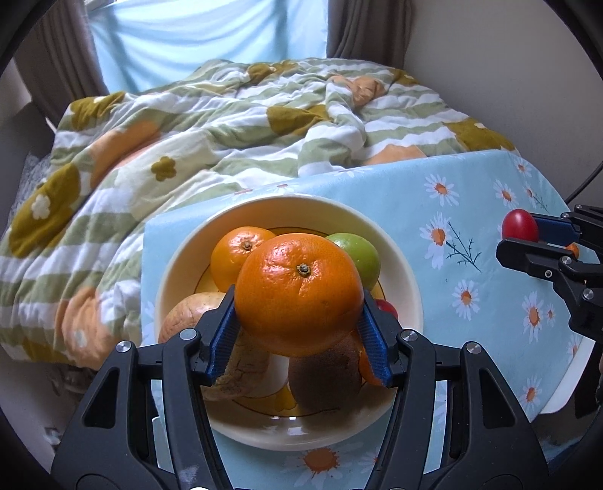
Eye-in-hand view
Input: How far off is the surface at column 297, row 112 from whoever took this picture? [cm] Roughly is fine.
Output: 57 cm
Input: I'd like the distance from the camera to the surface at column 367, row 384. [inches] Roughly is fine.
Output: 5 in
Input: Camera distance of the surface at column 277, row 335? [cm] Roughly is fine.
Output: 8 cm
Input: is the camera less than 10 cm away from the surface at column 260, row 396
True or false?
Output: false
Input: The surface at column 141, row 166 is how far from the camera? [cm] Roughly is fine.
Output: 47 cm
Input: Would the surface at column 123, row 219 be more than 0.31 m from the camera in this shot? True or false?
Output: true
